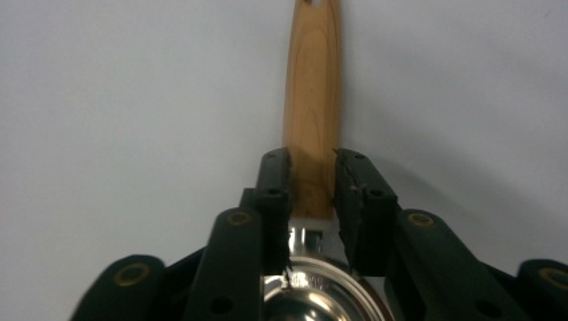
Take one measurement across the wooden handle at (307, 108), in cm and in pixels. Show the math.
Physical size ≈ 1.9 cm
Opposite edges: (286, 107), (339, 110)
Size in pixels = √((339 − 286)² + (110 − 107)²) = 53 px
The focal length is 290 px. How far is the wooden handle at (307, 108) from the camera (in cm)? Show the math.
Distance from the camera = focal length × physical size ÷ size in pixels = 290 × 1.9 ÷ 53 = 10.4 cm
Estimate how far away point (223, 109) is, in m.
0.140
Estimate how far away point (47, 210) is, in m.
0.148
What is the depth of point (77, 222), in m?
0.145
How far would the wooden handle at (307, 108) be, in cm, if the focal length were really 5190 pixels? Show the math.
Distance from the camera = focal length × physical size ÷ size in pixels = 5190 × 1.9 ÷ 53 = 186.1 cm
